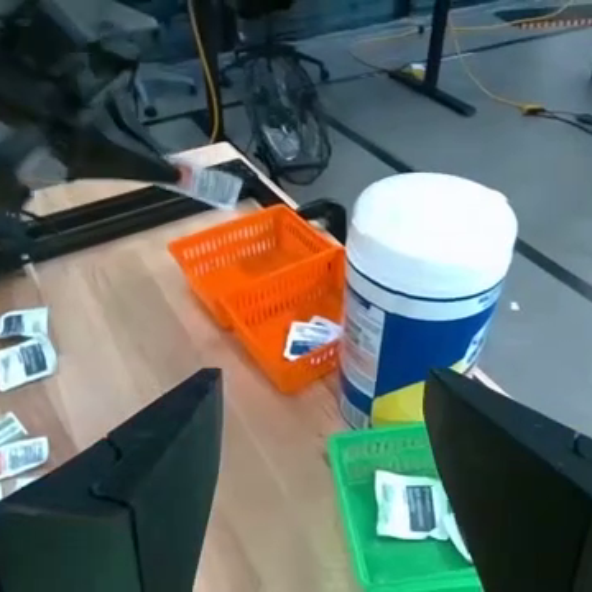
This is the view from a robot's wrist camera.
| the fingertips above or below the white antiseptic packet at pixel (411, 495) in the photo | above |
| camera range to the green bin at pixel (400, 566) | 15 inches |
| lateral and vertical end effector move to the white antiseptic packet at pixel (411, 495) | right 4 inches, then down 9 inches |
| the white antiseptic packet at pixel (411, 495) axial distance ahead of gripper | 9 inches |
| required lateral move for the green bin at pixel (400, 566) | right |
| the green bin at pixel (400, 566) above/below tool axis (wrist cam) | down 10 inches |
